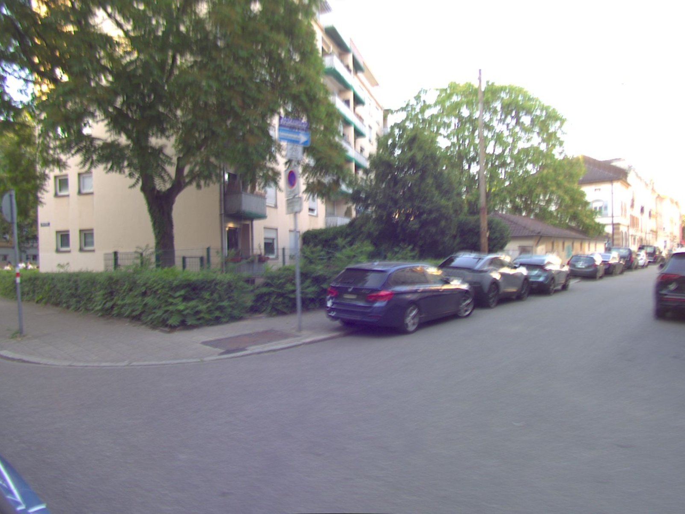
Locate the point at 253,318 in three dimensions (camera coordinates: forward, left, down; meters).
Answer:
(10.17, 2.11, 1.44)

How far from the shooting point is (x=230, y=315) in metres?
9.94

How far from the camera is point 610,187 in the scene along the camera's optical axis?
50.3 meters

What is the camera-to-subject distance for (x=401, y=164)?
19.2 metres

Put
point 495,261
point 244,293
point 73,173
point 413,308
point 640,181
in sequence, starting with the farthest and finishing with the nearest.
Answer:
1. point 640,181
2. point 73,173
3. point 495,261
4. point 244,293
5. point 413,308

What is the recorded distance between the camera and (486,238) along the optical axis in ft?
65.3

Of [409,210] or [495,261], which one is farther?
[409,210]

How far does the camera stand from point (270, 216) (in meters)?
23.0

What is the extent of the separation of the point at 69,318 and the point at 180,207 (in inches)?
353

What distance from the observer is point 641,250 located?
38.8 meters

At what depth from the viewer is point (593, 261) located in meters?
24.4

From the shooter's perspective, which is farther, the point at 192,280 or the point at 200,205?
the point at 200,205

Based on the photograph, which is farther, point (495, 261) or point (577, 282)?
point (577, 282)

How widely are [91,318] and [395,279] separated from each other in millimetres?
7733

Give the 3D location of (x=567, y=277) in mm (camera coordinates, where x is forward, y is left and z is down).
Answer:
(18368, -9679, 864)

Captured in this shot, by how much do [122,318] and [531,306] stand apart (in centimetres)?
1063

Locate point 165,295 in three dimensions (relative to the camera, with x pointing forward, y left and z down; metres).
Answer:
(9.38, 3.89, 0.83)

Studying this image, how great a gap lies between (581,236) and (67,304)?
36611 millimetres

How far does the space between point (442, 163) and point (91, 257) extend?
1753 centimetres

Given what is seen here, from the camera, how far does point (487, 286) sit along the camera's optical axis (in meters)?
12.4

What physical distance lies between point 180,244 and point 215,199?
8.74 feet

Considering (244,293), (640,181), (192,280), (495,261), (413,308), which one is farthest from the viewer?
(640,181)

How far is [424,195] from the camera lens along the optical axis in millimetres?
17943
